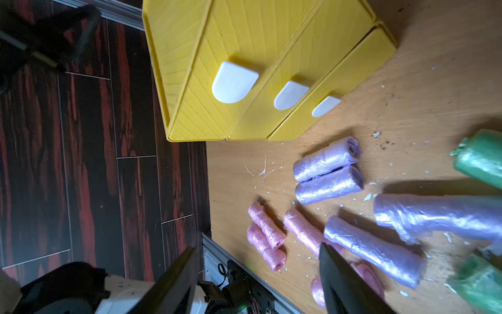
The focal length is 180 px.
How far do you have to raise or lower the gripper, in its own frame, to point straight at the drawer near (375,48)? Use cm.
It's 10.0 centimeters up in the gripper's frame.
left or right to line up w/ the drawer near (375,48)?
Pretty sure it's right.
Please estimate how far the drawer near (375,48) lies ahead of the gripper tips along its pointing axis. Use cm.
15.5 centimeters or so.
